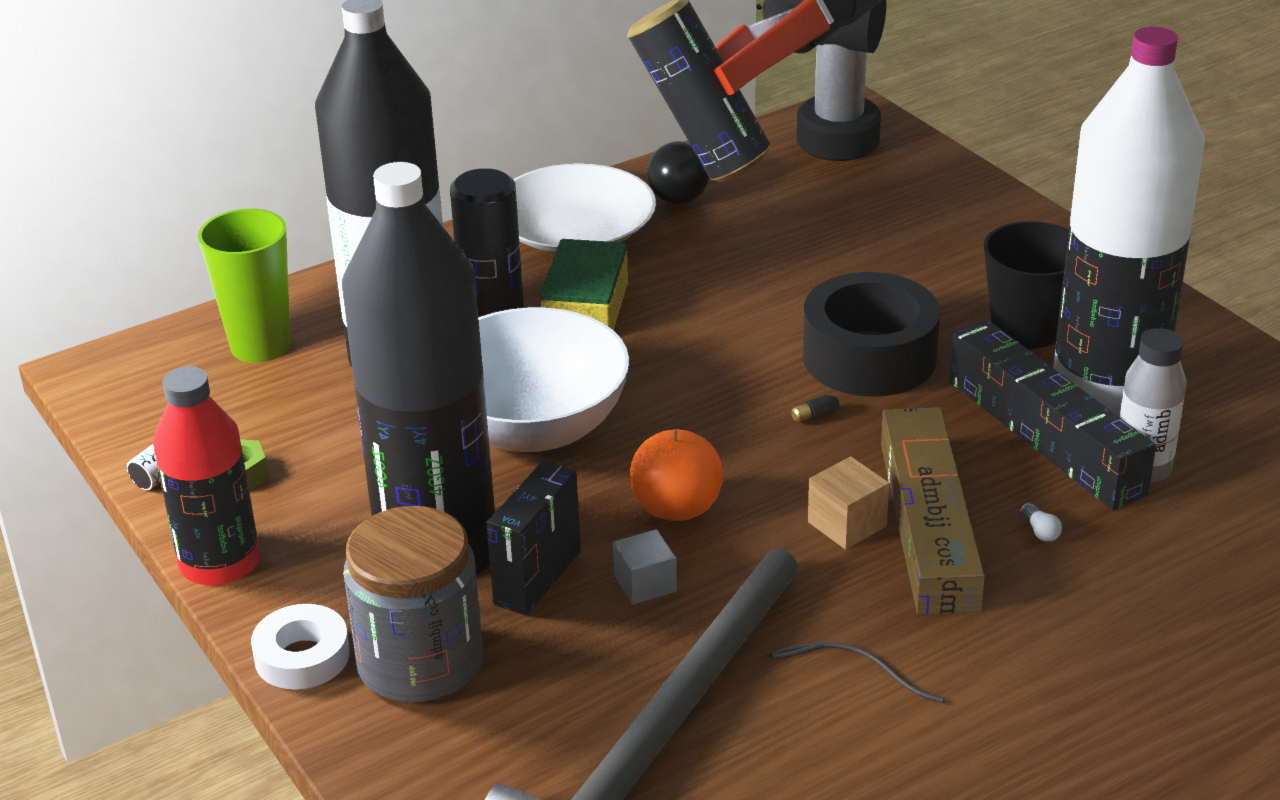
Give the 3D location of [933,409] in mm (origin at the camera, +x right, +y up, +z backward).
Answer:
(223, -7, -1549)

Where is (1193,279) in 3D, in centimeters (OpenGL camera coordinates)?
(78.6, 17.1, -290.4)

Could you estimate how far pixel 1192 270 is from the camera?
9.589 feet

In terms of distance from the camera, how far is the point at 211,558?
4.735 feet

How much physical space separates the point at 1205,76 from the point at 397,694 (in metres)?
2.44

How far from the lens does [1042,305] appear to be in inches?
64.49

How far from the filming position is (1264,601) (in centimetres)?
141.8

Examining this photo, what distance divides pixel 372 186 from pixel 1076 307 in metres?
0.54

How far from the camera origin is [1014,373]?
1.56 m

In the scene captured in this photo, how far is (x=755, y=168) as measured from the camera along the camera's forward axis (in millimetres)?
1922

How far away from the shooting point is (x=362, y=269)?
1321 mm

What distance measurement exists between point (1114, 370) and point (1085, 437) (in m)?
0.08

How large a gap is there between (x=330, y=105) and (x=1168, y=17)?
240.4 cm

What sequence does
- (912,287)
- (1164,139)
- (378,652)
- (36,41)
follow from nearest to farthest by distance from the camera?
1. (378,652)
2. (1164,139)
3. (912,287)
4. (36,41)

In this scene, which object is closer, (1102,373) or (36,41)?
(1102,373)

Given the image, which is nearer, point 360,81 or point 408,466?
point 408,466

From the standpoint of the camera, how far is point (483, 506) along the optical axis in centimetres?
143.6
